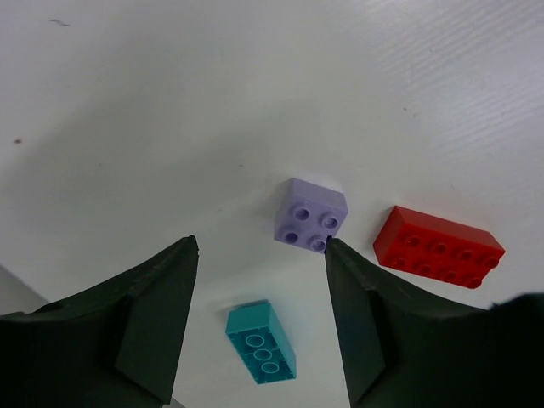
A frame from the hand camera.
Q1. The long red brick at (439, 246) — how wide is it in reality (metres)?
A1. 0.035 m

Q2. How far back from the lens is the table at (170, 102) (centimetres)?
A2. 16.8 cm

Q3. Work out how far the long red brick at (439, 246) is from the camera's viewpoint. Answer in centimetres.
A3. 18.4 cm

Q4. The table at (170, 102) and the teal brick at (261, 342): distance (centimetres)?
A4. 16.4 cm

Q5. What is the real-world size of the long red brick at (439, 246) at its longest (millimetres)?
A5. 67 mm

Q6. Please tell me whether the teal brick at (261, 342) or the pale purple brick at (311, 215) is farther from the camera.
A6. the teal brick

